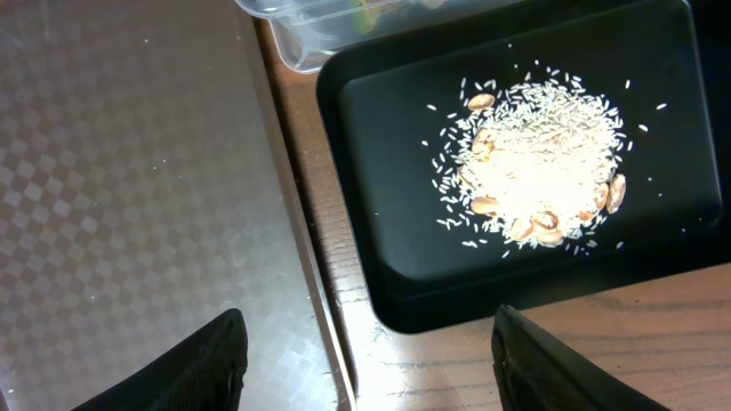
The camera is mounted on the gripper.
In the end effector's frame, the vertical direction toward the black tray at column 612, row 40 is up.
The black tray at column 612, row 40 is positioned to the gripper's right.
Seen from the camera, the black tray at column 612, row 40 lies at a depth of 25.4 centimetres.
